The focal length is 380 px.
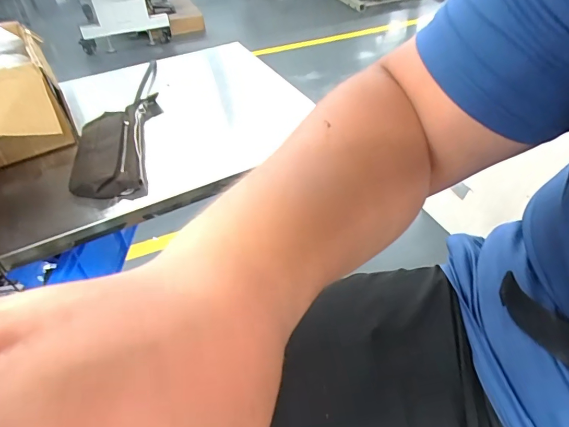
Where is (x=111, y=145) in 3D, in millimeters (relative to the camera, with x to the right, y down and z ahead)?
(-294, -115, 654)

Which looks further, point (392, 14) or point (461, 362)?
point (392, 14)

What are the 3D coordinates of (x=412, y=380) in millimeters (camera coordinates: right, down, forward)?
(98, 128, 294)

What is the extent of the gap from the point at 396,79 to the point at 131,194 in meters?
0.450

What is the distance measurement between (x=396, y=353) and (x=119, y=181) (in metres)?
0.466

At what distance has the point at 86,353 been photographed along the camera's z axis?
80 mm

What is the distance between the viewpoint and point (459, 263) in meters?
0.366

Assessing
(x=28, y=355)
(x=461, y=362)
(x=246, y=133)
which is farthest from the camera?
(x=246, y=133)

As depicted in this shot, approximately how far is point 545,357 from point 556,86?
170 mm

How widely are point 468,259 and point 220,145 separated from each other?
2.304ft

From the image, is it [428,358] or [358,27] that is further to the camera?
[358,27]

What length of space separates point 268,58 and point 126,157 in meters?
1.822

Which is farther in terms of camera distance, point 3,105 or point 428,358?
point 3,105

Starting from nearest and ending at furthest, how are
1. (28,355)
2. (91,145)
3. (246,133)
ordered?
(28,355) < (91,145) < (246,133)

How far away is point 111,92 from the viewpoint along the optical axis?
94.9cm

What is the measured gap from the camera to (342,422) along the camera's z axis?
28.7 centimetres

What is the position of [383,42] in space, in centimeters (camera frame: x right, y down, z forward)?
(64.1, -111.2, 248.6)

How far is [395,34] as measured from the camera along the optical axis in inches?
100.85

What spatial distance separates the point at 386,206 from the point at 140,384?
170 millimetres

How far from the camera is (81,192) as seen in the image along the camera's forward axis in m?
0.592

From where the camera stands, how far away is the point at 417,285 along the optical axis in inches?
13.84

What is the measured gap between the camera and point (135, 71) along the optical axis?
92.3 centimetres

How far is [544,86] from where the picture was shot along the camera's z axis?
215 mm
